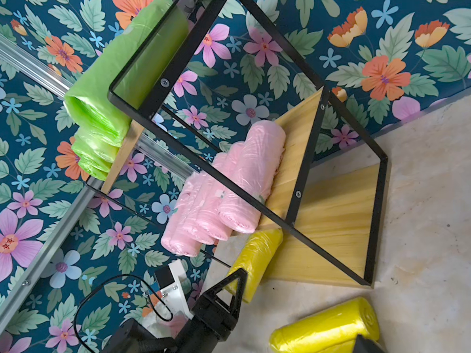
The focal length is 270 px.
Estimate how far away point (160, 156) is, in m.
0.82
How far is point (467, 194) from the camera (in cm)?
32.0
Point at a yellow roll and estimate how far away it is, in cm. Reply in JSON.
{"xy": [334, 325], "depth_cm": 32.3}
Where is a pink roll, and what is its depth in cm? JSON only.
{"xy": [260, 154], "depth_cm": 32.7}
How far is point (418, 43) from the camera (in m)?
0.40
